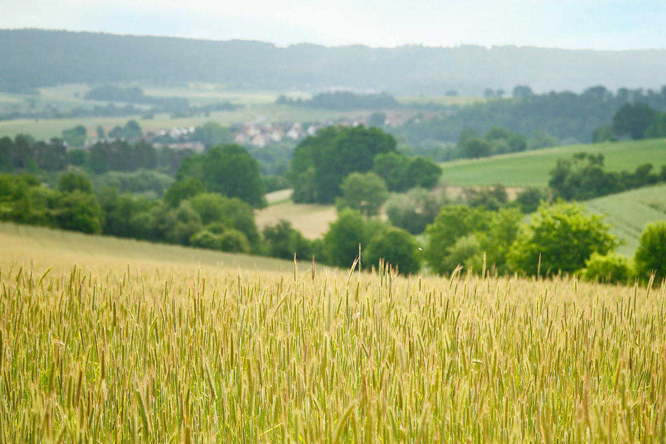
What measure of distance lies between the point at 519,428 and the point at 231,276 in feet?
14.6

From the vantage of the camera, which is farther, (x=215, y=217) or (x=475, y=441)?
(x=215, y=217)

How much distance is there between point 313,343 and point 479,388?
754 millimetres

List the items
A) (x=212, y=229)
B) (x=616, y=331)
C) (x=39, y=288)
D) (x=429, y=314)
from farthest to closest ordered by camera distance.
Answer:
(x=212, y=229), (x=39, y=288), (x=616, y=331), (x=429, y=314)

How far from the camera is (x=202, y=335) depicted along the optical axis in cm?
271

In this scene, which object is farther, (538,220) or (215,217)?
(215,217)

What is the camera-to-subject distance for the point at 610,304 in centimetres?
357

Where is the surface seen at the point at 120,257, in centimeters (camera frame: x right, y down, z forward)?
(-1663, 275, 4019)

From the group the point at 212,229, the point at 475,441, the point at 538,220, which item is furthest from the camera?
the point at 212,229

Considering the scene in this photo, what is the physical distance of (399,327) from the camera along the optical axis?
8.36 feet

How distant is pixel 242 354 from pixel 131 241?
58.2 metres

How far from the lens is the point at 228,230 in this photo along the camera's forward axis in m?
67.6

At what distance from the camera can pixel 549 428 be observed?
5.94ft

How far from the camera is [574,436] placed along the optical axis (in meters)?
2.11

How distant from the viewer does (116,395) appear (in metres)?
2.21

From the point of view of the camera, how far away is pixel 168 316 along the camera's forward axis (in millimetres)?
2898

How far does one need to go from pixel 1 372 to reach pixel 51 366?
296 mm

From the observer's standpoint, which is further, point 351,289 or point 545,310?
point 351,289

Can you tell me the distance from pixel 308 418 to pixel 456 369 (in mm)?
760

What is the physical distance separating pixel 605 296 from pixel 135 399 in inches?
137

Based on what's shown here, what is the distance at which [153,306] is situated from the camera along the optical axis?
311cm

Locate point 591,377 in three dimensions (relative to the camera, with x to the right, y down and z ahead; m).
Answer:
(1.22, 0.73, 2.42)

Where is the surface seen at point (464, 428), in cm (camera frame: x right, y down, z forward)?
(53, 83, 207)
